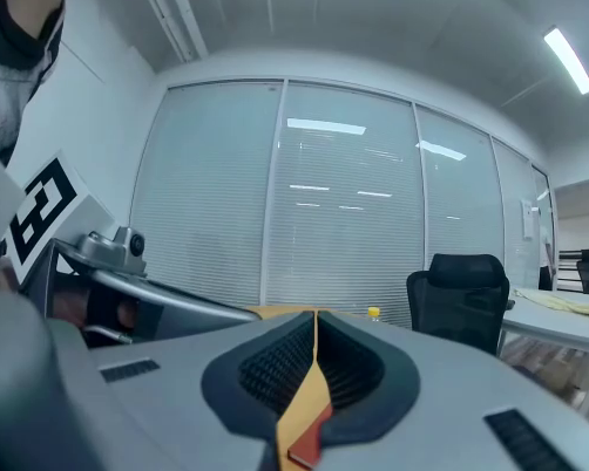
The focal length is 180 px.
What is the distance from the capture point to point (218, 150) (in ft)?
3.644

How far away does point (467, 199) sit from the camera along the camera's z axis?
3.525 feet

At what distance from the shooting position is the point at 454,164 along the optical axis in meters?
1.088

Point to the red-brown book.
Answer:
(303, 450)

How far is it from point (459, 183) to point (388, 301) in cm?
116.3

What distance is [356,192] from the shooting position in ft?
3.589

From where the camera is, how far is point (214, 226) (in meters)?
1.097

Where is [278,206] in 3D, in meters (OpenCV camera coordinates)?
(-0.101, -0.179, 1.099)

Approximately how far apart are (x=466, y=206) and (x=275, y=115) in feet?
5.619

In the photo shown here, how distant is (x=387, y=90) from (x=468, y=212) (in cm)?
126.9

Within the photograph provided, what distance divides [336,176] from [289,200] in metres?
0.351

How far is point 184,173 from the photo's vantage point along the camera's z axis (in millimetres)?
1108

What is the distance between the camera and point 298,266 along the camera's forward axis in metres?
1.088

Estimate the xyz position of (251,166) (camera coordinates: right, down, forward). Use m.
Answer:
(-0.288, -0.447, 1.106)

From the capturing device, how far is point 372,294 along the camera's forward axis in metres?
1.066
